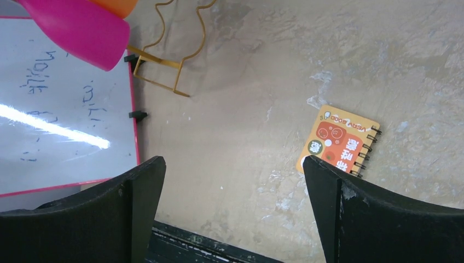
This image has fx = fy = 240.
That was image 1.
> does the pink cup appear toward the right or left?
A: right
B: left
B
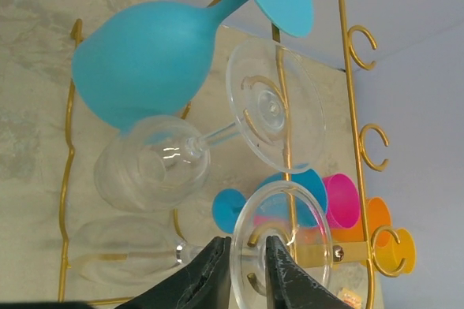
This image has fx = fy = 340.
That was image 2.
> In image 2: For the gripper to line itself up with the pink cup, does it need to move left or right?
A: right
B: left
A
